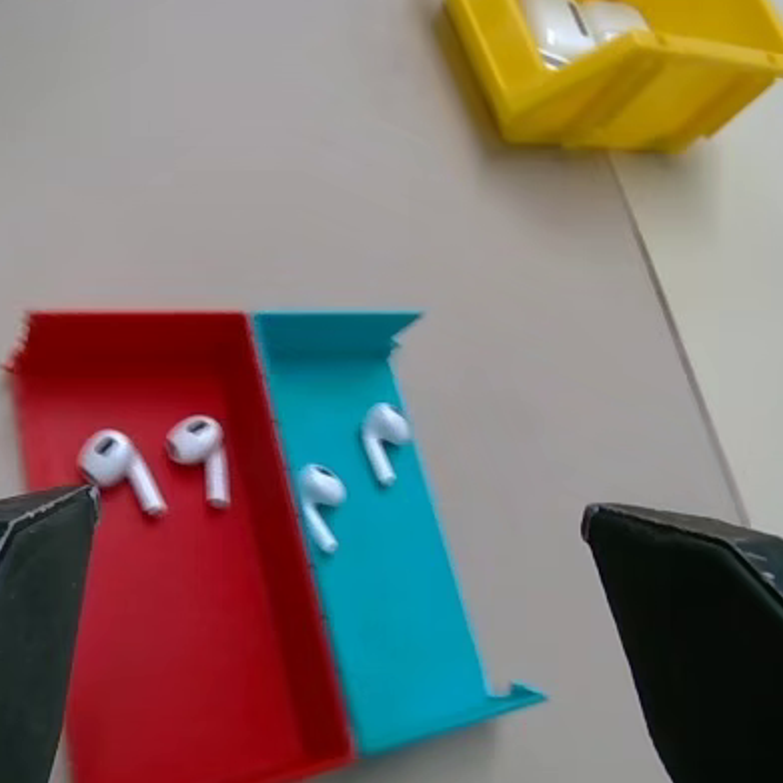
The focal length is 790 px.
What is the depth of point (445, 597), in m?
0.288
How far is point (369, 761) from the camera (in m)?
0.252
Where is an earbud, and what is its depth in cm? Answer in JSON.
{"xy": [109, 455], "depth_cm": 24.4}
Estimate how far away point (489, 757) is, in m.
0.269
